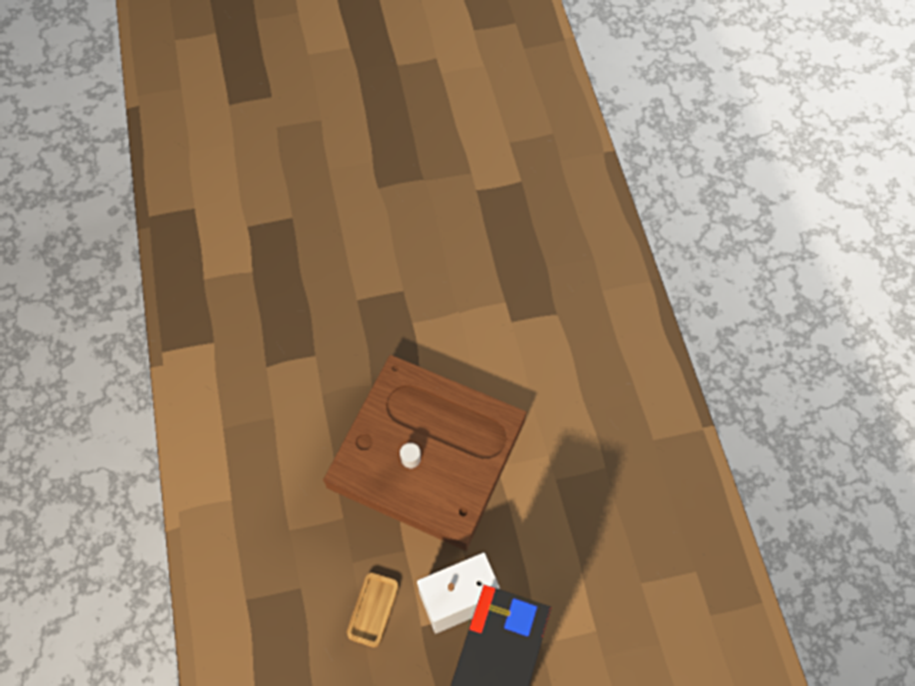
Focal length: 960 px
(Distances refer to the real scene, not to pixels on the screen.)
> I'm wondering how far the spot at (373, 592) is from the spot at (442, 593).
10.1 centimeters.
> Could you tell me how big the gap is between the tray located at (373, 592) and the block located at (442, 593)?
2.4 centimeters.
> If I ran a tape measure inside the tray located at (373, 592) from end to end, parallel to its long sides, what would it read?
6.1 centimeters.
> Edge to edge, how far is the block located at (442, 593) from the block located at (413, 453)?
2.3 centimeters.
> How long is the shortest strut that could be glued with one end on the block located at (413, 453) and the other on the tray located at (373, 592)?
6.0 centimeters.
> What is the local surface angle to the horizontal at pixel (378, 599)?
0 deg.
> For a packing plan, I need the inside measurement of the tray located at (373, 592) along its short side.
2.8 centimeters.
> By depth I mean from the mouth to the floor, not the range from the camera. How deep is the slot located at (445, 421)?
0.5 centimeters.
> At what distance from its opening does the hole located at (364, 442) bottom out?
0.3 centimeters.
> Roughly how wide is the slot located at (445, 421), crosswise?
4.8 centimeters.
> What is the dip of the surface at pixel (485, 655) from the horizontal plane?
0 deg.
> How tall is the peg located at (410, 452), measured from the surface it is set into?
2.0 centimeters.
